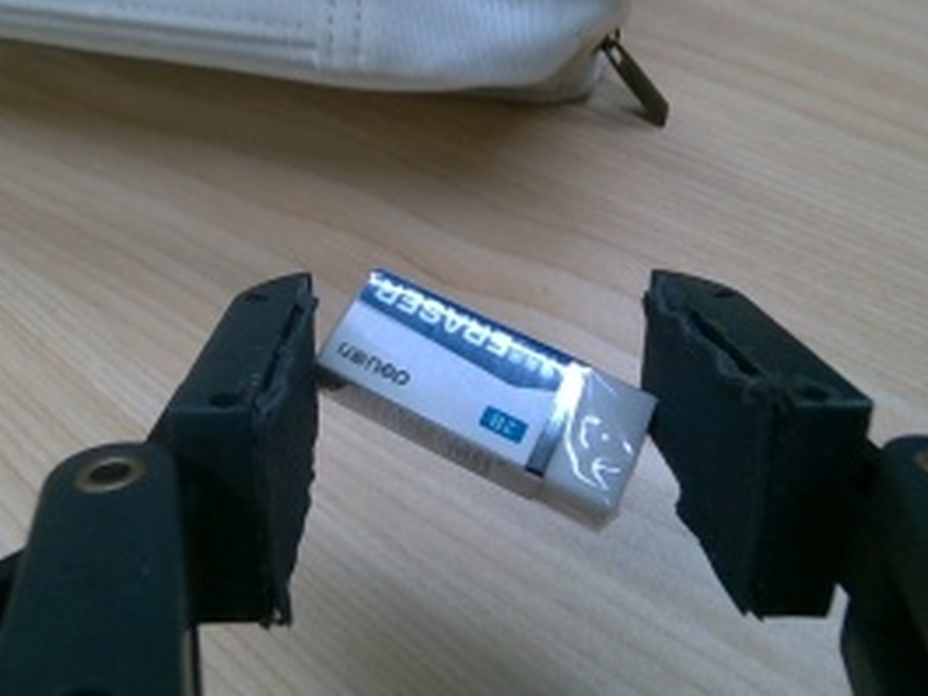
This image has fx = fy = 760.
Q: Quick check: width of the eraser (mm)? No need to be exact.
A: 16
Q: Range to the eraser (mm)? No need to be exact.
A: 85
Q: Actual length of the eraser, please. [mm] No need to be exact.
A: 36
